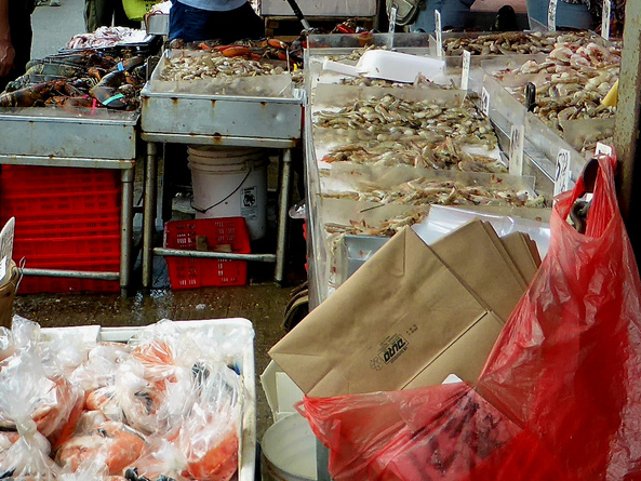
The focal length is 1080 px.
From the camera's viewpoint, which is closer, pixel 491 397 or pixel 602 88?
pixel 491 397

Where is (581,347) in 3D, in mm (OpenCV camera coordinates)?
(451, 185, 2090)

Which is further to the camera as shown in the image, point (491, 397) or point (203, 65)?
point (203, 65)

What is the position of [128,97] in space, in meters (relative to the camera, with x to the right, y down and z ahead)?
(-0.90, -0.67, 5.02)

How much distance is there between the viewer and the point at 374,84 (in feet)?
15.2

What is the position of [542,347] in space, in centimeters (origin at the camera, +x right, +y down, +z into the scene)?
(38, 18, 205)

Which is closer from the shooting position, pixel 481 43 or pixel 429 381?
pixel 429 381

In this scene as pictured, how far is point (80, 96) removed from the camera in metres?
5.03

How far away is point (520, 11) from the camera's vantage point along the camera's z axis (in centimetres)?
757

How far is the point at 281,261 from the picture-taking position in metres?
5.16

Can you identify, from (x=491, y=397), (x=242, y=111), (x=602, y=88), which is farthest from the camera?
(x=242, y=111)

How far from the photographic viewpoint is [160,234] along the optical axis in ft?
17.7

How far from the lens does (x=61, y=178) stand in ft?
15.8

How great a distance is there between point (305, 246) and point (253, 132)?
33.2 inches

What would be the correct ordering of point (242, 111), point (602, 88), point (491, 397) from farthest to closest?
point (242, 111), point (602, 88), point (491, 397)

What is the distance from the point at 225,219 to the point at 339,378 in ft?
9.99

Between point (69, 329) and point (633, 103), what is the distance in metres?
1.53

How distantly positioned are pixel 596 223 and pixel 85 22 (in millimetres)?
9920

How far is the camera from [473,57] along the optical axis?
16.7ft

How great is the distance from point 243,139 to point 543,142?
5.81 feet

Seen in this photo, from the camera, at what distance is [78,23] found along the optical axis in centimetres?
1244

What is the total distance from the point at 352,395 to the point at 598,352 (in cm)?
45

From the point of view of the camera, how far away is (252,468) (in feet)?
8.00
